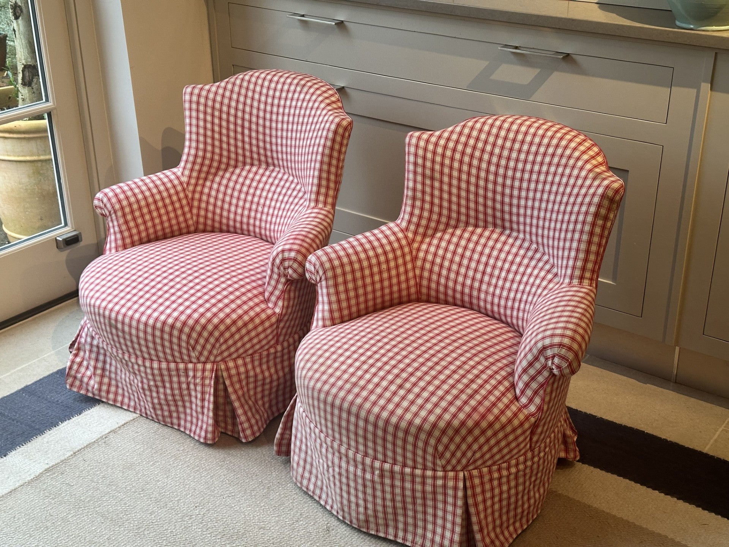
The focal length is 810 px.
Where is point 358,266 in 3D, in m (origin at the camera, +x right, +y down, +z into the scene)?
(-0.02, -0.02, 1.96)

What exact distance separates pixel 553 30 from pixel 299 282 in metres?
0.95

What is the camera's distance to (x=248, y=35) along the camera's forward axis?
9.20 feet

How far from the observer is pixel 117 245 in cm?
235

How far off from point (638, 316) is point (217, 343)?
1.20m

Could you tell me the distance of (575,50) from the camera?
2.15m

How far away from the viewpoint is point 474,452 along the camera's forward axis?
1.67 metres

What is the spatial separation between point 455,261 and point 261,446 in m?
0.71

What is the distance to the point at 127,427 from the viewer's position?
2221 mm

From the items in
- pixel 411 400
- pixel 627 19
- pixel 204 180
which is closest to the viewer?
pixel 411 400

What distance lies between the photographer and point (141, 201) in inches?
92.9

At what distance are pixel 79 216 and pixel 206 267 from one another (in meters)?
0.86

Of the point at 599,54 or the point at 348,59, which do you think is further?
the point at 348,59

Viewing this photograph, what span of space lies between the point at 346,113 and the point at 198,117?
45 cm

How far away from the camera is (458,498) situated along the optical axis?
5.58 ft

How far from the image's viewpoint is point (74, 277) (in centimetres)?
288

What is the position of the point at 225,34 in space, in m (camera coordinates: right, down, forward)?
(-0.49, -0.84, 2.87)

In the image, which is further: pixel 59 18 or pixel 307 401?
pixel 59 18

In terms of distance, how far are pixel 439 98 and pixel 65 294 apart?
1479mm

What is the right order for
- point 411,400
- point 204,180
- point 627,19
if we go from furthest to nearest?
point 204,180 → point 627,19 → point 411,400

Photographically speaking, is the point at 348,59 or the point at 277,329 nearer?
the point at 277,329

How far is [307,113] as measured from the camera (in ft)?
7.57

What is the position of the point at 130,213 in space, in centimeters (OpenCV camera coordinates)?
(-67, -17, 234)
